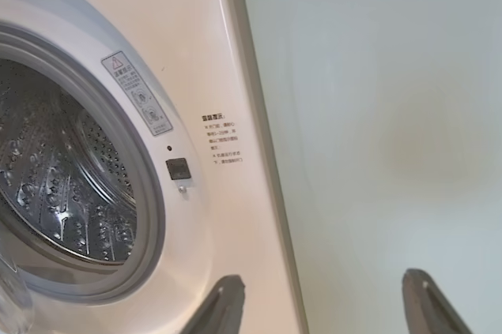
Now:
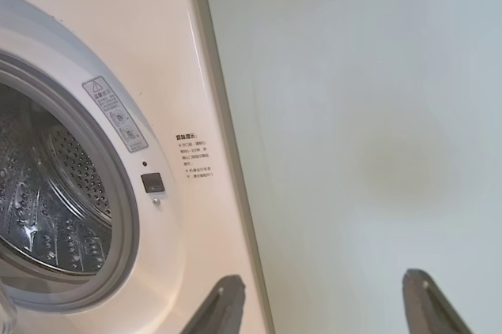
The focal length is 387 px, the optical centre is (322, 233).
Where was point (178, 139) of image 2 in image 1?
[204, 120]
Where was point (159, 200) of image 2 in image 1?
[185, 188]
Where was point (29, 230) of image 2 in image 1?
[60, 217]
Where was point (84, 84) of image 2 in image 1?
[104, 60]
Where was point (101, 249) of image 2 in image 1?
[132, 236]
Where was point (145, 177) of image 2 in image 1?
[170, 162]
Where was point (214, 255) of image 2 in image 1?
[244, 247]
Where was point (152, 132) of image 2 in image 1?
[176, 112]
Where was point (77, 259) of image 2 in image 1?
[107, 246]
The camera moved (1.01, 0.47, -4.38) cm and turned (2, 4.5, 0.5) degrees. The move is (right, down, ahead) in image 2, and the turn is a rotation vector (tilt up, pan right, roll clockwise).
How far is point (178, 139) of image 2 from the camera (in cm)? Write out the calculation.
Same point in image 1: (204, 120)
Lens distortion: small
With the camera's turn undone = (204, 120) rotated by (-2, -4.5, -0.5) degrees = (170, 133)
Parallax in x = 170 - 178 = -8 px, too small to triangulate
Estimated depth ≈ 38.6 cm
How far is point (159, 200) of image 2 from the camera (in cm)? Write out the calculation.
Same point in image 1: (185, 188)
Lens distortion: small
With the camera's turn undone = (185, 188) rotated by (-2, -4.5, -0.5) degrees = (150, 202)
Parallax in x = 150 - 159 = -9 px, too small to triangulate
Estimated depth ≈ 43.8 cm
